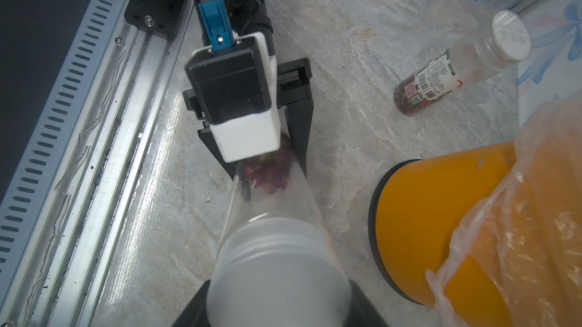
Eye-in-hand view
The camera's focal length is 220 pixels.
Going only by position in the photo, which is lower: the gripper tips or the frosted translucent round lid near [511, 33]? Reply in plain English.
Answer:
In the photo, the gripper tips appear lower than the frosted translucent round lid near [511, 33].
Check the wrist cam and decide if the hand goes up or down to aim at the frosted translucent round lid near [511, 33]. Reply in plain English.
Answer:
Nudge it up.
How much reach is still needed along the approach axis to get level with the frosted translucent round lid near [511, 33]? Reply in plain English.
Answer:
That'd be 25.1 centimeters.
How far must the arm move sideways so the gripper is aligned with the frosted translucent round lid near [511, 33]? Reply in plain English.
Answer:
Looks like 28.1 centimeters right.
